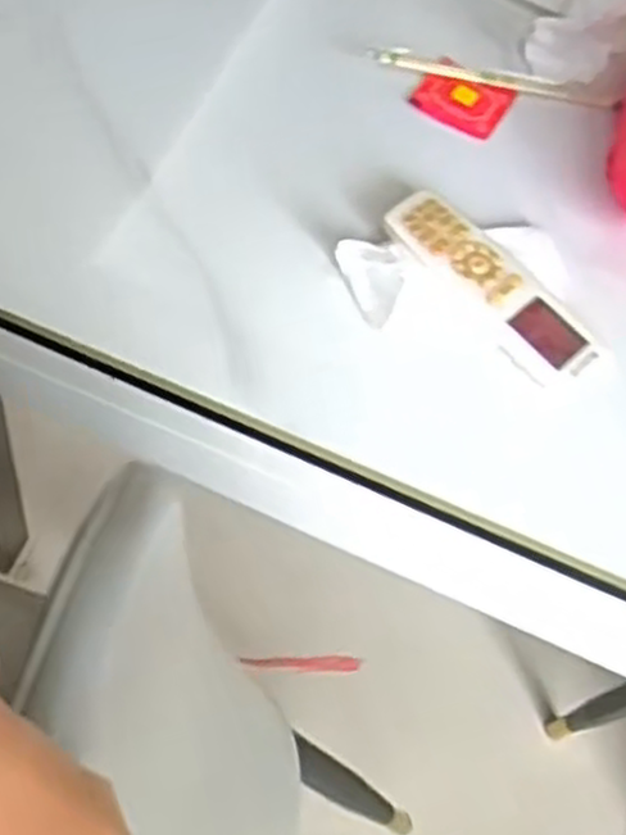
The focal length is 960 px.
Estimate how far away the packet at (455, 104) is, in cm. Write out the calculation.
Endpoints: (408, 95), (504, 118)
Physical size ≈ 7.4 cm
Size in the image = √((504 − 408)² + (118 − 95)²) = 99 px
Distance from the camera = focal length × physical size ÷ size in the image = 960 × 7.4 ÷ 99 = 71.8 cm
